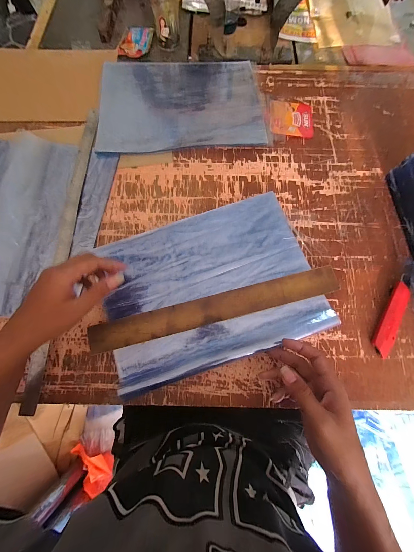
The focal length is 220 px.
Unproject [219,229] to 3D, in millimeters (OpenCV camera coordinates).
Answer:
(23, -89, 423)

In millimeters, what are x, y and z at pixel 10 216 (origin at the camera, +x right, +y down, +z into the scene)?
(-369, -110, 414)

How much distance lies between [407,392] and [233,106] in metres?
0.646

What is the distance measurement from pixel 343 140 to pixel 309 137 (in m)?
0.078

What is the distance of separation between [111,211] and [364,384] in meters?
0.555

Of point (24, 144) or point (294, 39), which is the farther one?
point (294, 39)

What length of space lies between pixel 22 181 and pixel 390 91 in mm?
866

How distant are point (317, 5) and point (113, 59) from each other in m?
0.638

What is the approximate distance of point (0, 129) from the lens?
1.693ft

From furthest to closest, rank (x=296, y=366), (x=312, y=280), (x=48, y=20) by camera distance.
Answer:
(x=48, y=20), (x=312, y=280), (x=296, y=366)

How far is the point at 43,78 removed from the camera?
1.758 feet

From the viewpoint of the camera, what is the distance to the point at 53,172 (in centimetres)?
45.4

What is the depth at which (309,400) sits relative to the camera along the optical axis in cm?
27.4

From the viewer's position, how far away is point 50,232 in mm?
424

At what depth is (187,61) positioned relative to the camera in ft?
1.886

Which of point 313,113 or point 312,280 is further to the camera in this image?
point 313,113

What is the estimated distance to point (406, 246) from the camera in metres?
0.430

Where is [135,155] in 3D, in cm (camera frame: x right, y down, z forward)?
(-15.3, -25.8, 47.8)

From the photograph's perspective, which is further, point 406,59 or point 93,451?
point 93,451

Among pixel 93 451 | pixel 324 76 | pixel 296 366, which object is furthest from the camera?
pixel 93 451

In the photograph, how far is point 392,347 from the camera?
0.376 m

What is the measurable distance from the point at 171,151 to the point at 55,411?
1289 mm

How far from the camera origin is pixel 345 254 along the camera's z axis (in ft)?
1.401
